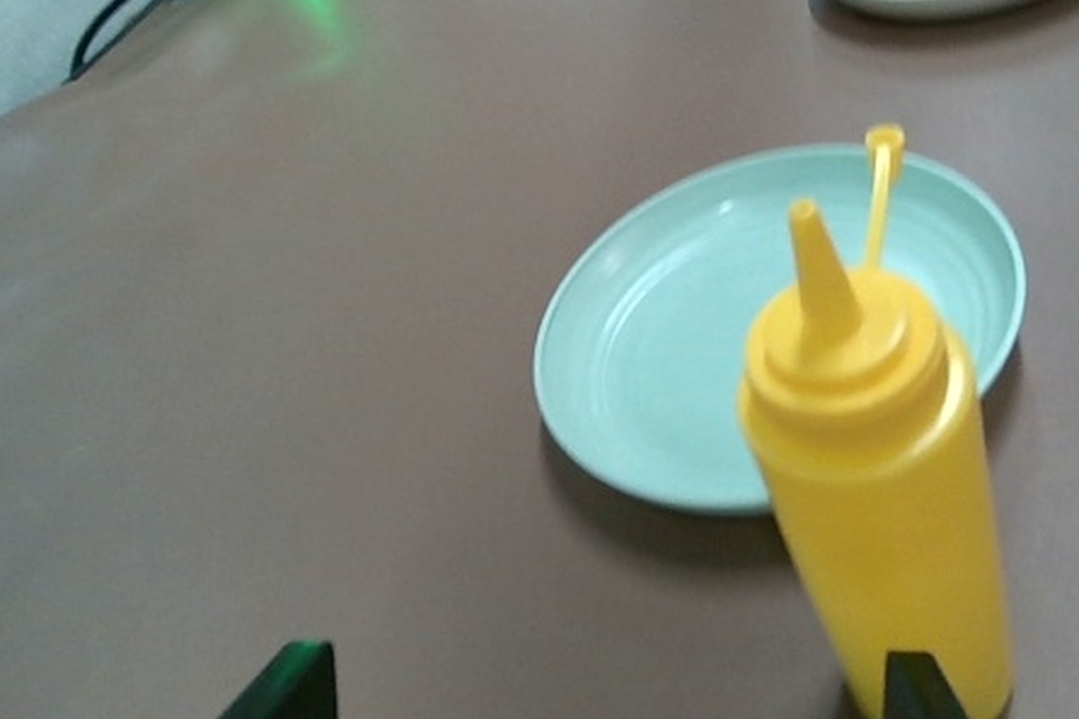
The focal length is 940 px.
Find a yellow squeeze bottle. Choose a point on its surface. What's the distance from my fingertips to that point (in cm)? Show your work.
Where the fingertips would meet: at (619, 669), depth ≈ 16.4 cm
Yellow squeeze bottle: at (860, 407), depth ≈ 16.5 cm
Ahead = object depth - fingertip depth = 16.5 - 16.4 = 0.1 cm
Right of the fingertips ≈ 4.2 cm
Down from the fingertips ≈ -4.6 cm
Total distance = √(ahead² + right² + down²) = √(0.1² + 4.2² + (-4.6)²) = 6.2 cm
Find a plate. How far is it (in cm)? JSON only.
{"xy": [644, 325], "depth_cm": 41.4}
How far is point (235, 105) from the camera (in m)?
0.765
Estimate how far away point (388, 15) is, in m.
0.807
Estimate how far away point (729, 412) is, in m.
0.363
